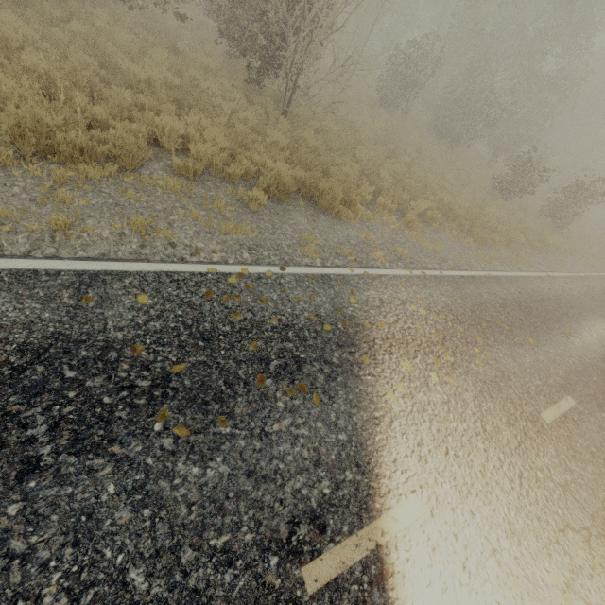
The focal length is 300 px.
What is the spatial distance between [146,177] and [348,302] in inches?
163

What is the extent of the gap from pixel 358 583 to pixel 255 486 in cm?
116

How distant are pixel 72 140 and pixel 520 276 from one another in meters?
12.3

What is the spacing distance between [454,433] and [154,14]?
56.5 ft

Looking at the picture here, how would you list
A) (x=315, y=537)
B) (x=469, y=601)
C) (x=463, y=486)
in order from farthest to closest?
1. (x=463, y=486)
2. (x=469, y=601)
3. (x=315, y=537)

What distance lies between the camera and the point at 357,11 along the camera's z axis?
22.0 metres

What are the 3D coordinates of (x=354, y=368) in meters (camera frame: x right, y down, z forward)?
(0.71, 0.90, 4.15)

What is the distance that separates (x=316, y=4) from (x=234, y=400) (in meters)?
9.86

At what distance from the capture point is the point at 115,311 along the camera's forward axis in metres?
3.30

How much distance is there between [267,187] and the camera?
22.3 ft

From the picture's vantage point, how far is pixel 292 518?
265 cm

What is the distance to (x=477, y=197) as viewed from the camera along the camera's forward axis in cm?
1616

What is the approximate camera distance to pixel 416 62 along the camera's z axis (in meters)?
20.4

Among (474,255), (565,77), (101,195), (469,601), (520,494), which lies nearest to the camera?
(469,601)

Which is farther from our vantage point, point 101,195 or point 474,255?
point 474,255

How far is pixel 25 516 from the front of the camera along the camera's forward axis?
6.62 ft

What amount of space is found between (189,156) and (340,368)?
19.0 ft

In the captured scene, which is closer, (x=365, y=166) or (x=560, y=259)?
(x=365, y=166)

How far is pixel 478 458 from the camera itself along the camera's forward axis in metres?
4.00

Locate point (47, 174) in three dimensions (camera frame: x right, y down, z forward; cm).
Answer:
(-377, -190, 448)

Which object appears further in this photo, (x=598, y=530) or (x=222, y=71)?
(x=222, y=71)

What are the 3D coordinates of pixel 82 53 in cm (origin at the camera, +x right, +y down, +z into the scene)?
(-537, -608, 739)

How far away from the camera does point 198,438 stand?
9.08 ft
